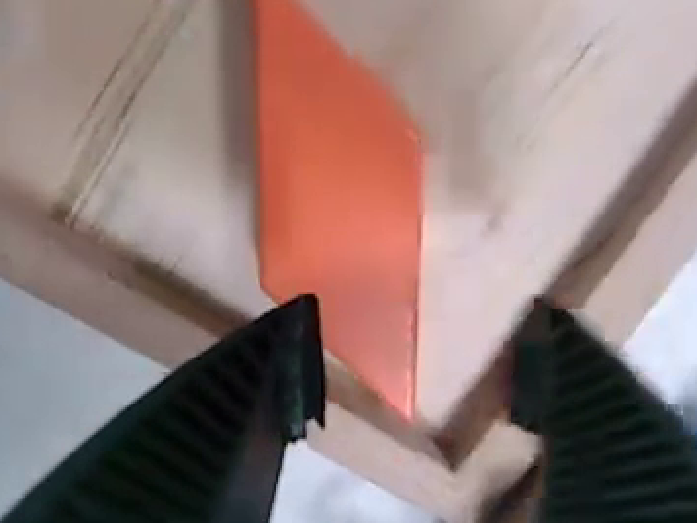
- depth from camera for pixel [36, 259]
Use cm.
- About 15.3 centimetres.
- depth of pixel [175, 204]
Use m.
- About 0.154 metres.
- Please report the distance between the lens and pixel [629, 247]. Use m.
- About 0.153 metres.
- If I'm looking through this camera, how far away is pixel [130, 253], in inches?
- About 6.2 inches.
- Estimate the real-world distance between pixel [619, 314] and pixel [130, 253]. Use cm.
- About 8.7 centimetres.
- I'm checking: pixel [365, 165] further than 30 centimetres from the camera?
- No.
